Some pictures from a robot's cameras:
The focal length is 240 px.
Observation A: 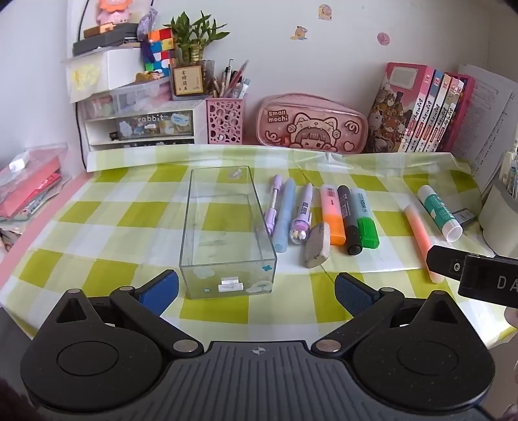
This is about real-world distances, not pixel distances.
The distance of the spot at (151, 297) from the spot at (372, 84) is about 22 inches.
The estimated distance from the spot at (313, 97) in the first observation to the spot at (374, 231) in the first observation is 11 inches.
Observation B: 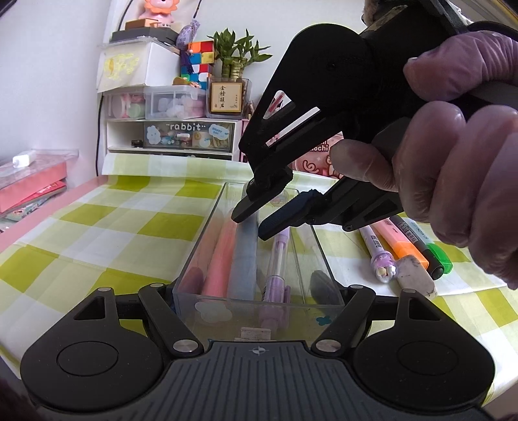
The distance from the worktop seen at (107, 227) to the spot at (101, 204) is 3 inches.
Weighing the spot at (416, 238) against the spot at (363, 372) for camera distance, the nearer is the spot at (363, 372).
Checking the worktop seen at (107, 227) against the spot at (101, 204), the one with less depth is the worktop seen at (107, 227).
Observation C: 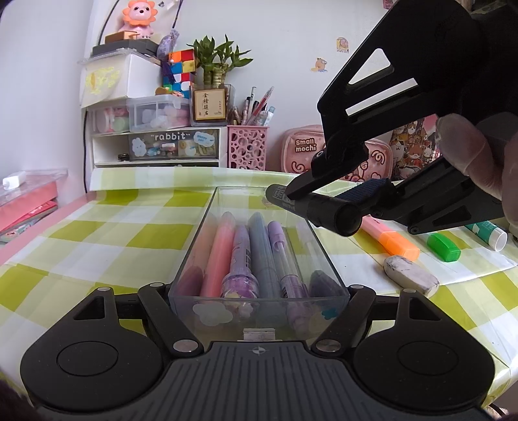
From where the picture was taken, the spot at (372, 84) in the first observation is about 17 inches away.
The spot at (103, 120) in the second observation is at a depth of 12 inches.
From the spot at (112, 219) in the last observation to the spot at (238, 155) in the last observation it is 10 inches.
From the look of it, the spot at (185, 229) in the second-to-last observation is 9 inches from the camera.
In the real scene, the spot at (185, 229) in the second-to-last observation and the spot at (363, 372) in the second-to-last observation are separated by 8 inches, point to point.
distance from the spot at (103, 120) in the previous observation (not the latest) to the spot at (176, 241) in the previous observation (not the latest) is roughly 11 inches
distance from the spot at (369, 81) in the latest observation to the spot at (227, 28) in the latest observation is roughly 18 inches
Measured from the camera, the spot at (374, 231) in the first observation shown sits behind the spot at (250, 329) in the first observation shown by 3 inches.
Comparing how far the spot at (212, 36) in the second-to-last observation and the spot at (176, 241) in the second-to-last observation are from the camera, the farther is the spot at (212, 36) in the second-to-last observation.
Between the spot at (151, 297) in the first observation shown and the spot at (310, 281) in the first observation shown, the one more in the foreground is the spot at (151, 297) in the first observation shown.
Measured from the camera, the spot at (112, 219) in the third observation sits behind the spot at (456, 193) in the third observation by 6 inches.
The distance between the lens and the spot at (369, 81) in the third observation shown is 3 inches.
